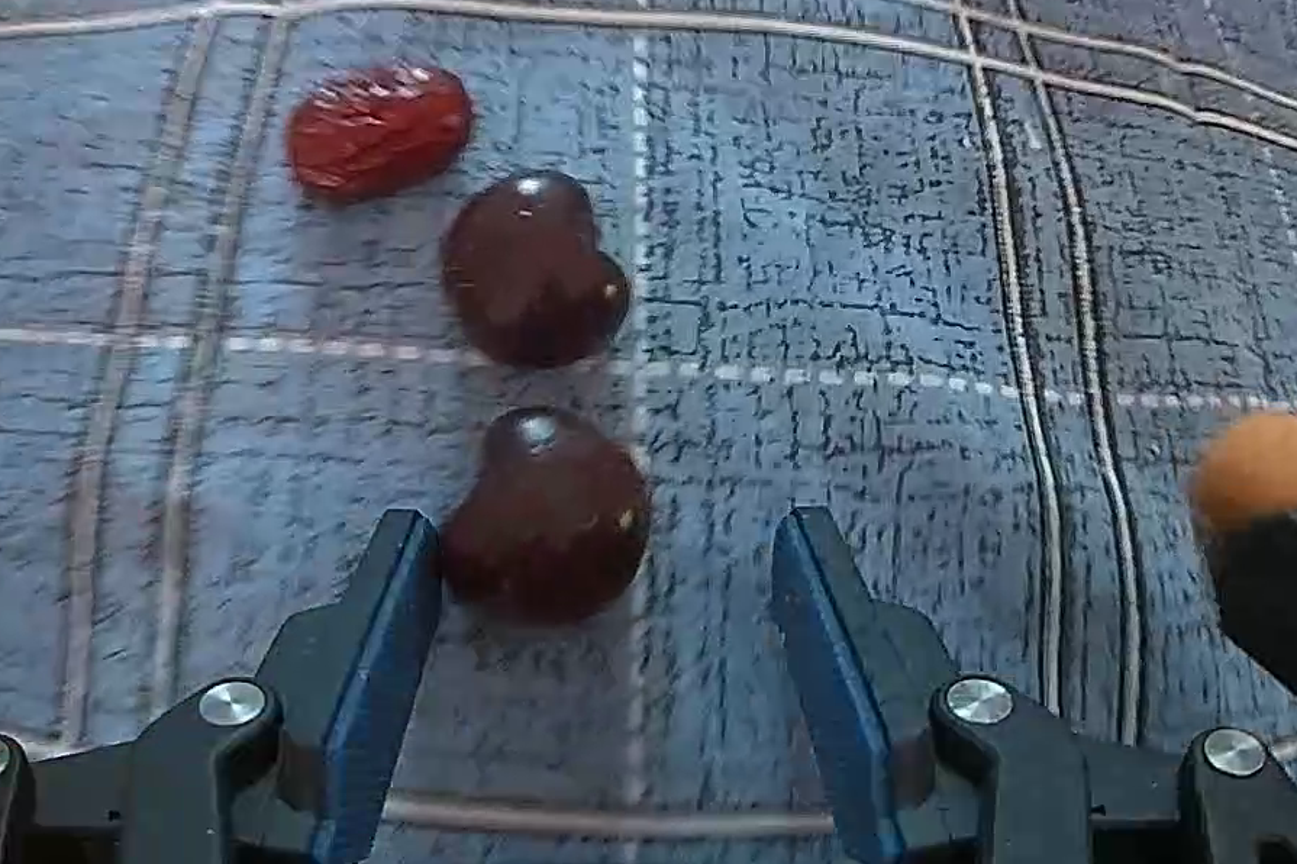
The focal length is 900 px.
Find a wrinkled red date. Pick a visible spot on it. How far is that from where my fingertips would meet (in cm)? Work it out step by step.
Where the fingertips would meet: at (602, 533), depth ≈ 13.1 cm
Wrinkled red date: at (377, 131), depth ≈ 13.8 cm
Forward = object depth − fingertip depth = 13.8 − 13.1 = 0.7 cm
Right of the fingertips ≈ -3.6 cm
Down from the fingertips ≈ -6.2 cm
Distance = √(forward² + right² + down²) = √(0.7² + (-3.6)² + (-6.2)²) = 7.2 cm
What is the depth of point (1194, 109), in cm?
17.4
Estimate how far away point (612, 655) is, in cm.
12.3
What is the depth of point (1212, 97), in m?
0.177
